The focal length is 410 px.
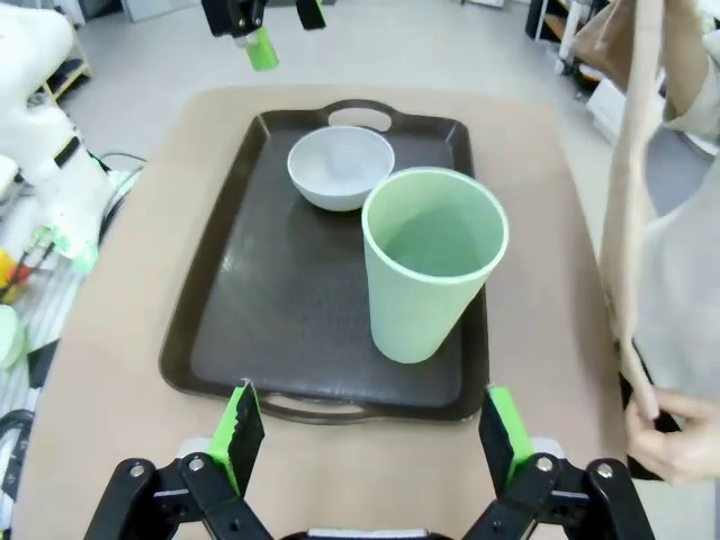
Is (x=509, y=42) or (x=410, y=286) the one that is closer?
(x=410, y=286)

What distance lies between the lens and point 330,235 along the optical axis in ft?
1.396

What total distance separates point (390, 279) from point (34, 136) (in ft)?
1.825

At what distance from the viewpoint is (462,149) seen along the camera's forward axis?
0.484 metres

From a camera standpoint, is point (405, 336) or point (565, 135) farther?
point (565, 135)

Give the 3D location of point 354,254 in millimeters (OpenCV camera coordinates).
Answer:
(-11, -25, 412)

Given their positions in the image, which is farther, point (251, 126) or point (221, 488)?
point (251, 126)

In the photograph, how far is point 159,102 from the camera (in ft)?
6.863

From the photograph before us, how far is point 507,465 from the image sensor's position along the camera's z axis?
0.331 feet

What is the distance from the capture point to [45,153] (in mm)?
445

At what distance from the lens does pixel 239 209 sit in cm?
44.8

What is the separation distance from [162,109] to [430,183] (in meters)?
2.356

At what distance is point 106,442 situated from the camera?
1.008 ft

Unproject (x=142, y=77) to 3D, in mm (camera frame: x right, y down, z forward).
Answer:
(-1553, -1406, 2302)

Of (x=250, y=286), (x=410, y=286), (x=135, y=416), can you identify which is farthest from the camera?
(x=250, y=286)

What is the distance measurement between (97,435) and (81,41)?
451.9 cm

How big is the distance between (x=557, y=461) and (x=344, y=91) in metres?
0.596

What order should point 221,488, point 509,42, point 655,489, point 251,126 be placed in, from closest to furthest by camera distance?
point 221,488
point 251,126
point 655,489
point 509,42

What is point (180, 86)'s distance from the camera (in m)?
2.181

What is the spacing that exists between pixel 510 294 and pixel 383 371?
0.492ft

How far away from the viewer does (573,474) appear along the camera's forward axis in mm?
90

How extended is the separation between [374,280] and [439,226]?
7.1cm

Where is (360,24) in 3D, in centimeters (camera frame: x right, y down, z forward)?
(-3.7, -184.6, 256.2)
